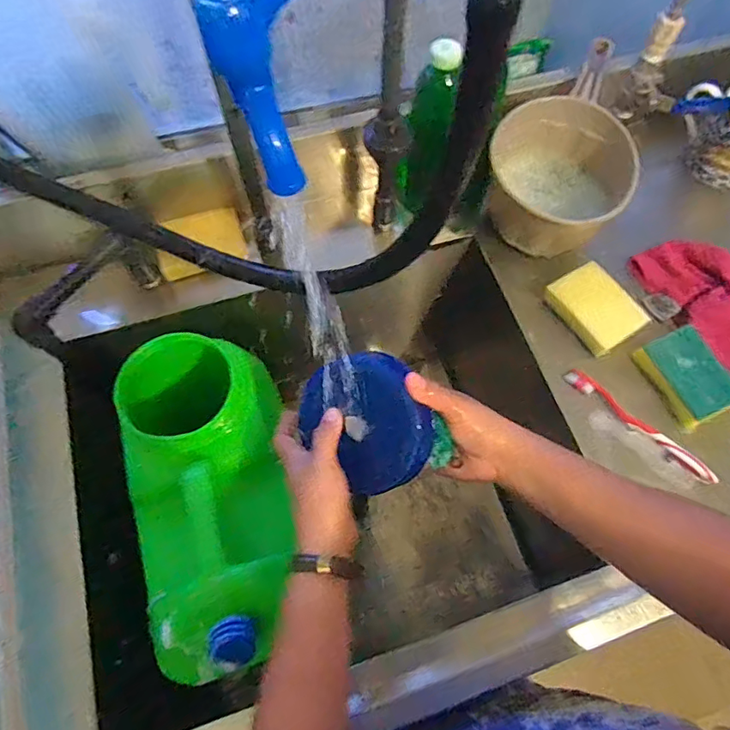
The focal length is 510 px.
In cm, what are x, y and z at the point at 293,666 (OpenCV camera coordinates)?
(-4.9, 21.0, 35.0)

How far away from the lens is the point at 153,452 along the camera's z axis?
1.606 ft

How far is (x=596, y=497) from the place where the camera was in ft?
1.263

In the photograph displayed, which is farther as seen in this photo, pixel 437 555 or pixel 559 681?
pixel 437 555

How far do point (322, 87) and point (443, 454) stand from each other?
54.0 cm

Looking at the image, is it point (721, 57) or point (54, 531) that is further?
point (721, 57)

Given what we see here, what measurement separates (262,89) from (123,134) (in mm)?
441

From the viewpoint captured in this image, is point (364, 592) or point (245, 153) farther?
point (364, 592)

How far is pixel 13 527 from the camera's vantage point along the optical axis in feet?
1.708

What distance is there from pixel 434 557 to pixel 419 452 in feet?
1.637

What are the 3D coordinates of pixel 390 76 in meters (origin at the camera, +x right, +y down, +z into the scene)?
(0.025, -0.269, 0.485)

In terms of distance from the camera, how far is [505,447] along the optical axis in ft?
1.360

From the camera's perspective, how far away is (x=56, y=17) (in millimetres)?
540

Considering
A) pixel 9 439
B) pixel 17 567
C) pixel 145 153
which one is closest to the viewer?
pixel 17 567

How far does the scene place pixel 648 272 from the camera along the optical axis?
62.4cm

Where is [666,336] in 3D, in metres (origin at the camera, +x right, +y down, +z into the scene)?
(0.347, -0.032, 0.568)

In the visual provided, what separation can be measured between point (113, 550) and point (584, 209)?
684 mm

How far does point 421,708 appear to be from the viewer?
495mm

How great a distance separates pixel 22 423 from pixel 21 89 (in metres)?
0.347

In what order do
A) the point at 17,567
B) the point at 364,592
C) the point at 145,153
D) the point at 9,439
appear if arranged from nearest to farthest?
the point at 17,567 < the point at 9,439 < the point at 145,153 < the point at 364,592

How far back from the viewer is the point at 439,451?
1.405ft

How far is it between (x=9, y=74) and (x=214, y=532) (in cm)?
50.4

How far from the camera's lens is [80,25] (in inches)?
21.59
